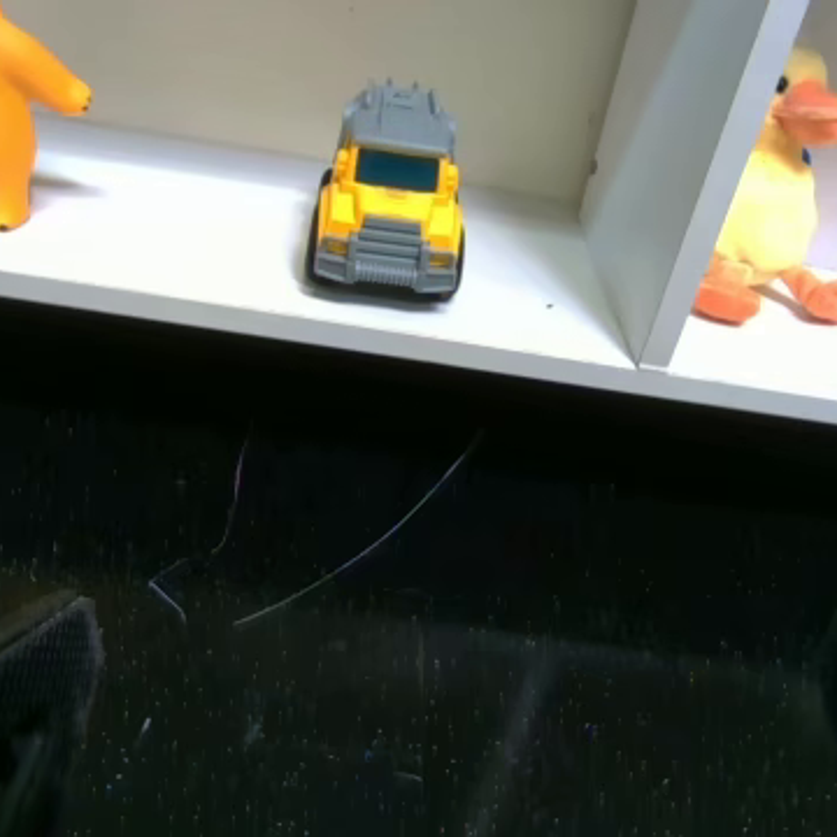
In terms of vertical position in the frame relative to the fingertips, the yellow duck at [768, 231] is further up.
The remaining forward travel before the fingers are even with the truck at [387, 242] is 22.7 centimeters.
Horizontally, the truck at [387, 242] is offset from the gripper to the left.
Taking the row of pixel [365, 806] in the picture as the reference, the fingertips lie above it.
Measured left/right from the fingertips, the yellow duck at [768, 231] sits 16.4 centimeters to the right.
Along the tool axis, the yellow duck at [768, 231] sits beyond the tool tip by 30.5 centimeters.
